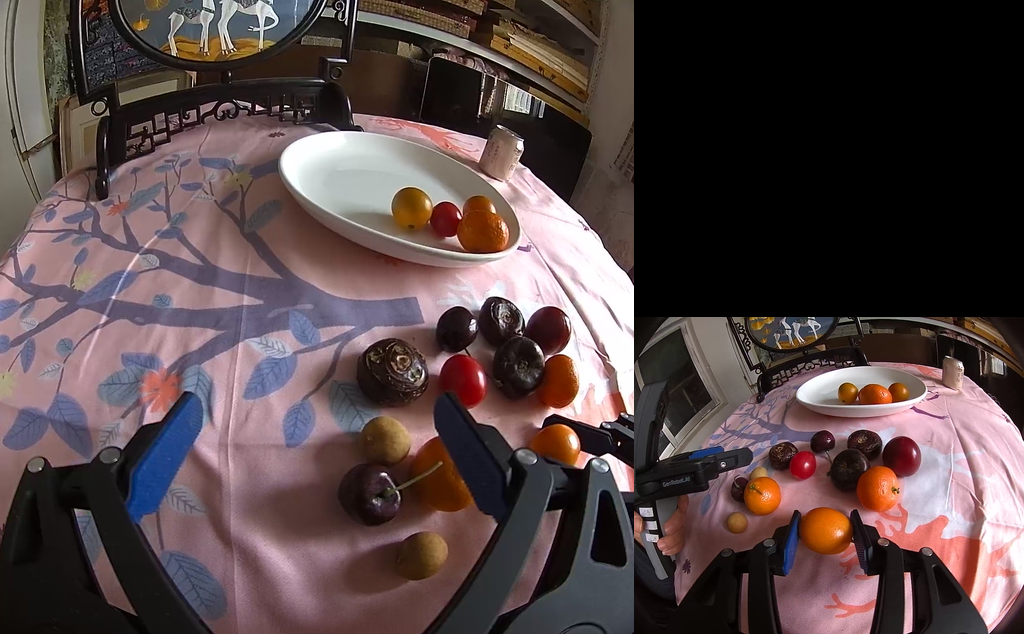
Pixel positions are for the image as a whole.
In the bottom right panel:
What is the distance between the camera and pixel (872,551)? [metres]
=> 0.071 m or so.
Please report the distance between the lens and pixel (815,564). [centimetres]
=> The depth is 10.9 cm.
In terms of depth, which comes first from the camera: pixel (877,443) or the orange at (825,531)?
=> Should be the orange at (825,531).
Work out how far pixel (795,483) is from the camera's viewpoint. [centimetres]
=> 16.8 cm.
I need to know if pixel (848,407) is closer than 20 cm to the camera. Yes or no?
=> Yes.
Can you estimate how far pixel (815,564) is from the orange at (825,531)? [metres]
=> Somewhere around 0.040 m.
